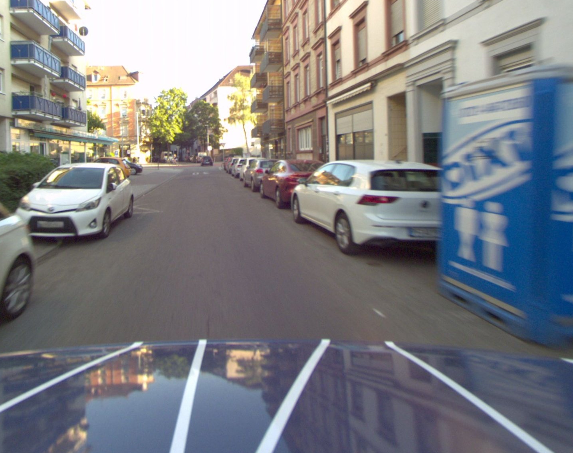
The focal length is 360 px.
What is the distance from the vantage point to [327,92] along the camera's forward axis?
18.9 metres

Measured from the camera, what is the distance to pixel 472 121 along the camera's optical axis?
3856mm

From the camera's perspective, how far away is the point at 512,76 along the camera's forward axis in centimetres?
902

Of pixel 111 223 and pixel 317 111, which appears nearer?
pixel 111 223

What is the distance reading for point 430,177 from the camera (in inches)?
235

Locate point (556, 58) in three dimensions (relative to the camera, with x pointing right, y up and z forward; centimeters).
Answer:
(477, 311, 745)

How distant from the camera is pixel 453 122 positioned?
4.07 metres

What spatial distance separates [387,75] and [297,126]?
1291 centimetres

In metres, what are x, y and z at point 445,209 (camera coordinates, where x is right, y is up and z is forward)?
(1.59, 0.22, 4.31)

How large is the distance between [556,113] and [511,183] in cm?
62

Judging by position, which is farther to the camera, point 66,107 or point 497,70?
point 66,107

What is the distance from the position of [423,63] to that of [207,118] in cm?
6147

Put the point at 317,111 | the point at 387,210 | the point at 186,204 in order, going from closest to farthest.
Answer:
1. the point at 387,210
2. the point at 186,204
3. the point at 317,111

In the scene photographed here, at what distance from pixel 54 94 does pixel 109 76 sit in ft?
167

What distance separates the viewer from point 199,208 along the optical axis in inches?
447

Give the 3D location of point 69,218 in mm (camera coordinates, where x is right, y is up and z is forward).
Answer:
(-3934, 78, 6000)

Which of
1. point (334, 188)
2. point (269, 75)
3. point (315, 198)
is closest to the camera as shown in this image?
point (334, 188)

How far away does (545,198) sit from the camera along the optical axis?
339cm

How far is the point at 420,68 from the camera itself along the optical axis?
1122 cm

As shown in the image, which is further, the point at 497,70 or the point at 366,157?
the point at 366,157

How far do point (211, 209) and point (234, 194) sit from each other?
4068 mm

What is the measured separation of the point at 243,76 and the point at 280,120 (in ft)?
144

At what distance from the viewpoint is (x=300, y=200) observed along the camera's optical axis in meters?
7.97
